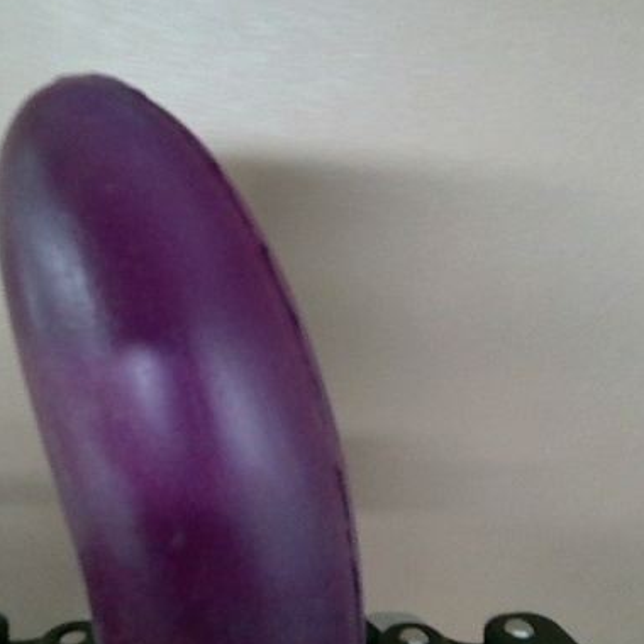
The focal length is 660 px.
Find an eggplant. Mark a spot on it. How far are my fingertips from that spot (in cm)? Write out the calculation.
Where the fingertips would meet: pixel (258, 581), depth ≈ 16.4 cm
Eggplant: pixel (183, 414), depth ≈ 7.7 cm
Forward = object depth - fingertip depth = 7.7 - 16.4 = -8.7 cm
Right of the fingertips ≈ -0.3 cm
Down from the fingertips ≈ -5.3 cm
Straight-line distance = √(forward² + right² + down²) = √((-8.7)² + (-0.3)² + (-5.3)²) = 10.2 cm
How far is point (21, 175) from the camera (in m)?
0.084
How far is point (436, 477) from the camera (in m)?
0.233
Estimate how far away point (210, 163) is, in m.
0.090
